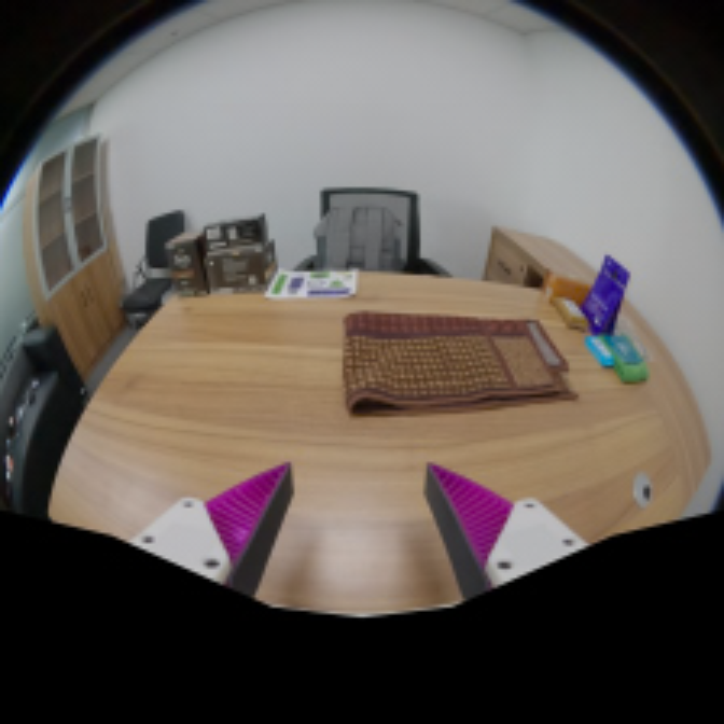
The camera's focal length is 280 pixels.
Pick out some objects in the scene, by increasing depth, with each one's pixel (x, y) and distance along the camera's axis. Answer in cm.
- brown patterned cloth: [392, 363]; 38.8 cm
- blue packet: [596, 347]; 44.3 cm
- dark cardboard box: [224, 234]; 49.2 cm
- dark cardboard box: [185, 253]; 49.9 cm
- dark cardboard box: [250, 266]; 54.1 cm
- orange box: [557, 286]; 57.7 cm
- white printed booklet: [286, 286]; 60.2 cm
- black office chair: [360, 227]; 96.8 cm
- gray backpack: [347, 237]; 96.9 cm
- wooden cabinet: [512, 256]; 107.1 cm
- black office chair: [150, 282]; 149.3 cm

